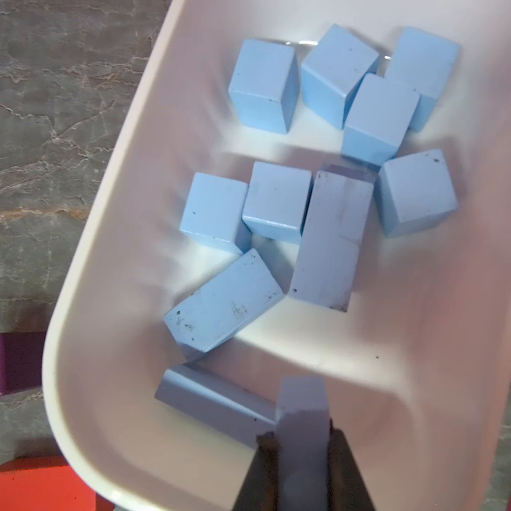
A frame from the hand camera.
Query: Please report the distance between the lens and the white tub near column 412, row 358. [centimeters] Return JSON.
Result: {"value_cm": 16.8}
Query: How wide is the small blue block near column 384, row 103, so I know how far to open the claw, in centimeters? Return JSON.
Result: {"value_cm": 2.9}
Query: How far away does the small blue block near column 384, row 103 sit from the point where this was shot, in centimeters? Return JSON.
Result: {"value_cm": 15.7}
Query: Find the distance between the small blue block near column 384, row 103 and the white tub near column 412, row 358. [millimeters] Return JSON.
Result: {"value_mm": 123}
